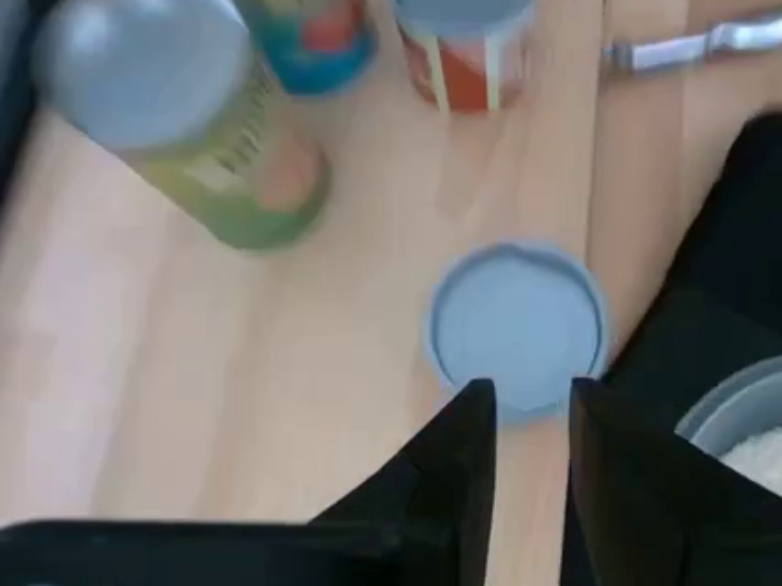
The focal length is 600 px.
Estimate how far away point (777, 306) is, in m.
0.288
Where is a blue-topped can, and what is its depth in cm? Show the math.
Pixel: (513, 328)
Endpoints: (468, 382), (577, 262)
Span in the image = √((577 - 468)² + (382 - 262)²) = 162 px
Actual span ≈ 7.2 cm
Distance from the camera = focal length × actual span / span in the image = 600 × 7.2 / 162 = 26.7 cm
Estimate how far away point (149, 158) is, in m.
0.195
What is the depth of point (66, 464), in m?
0.302
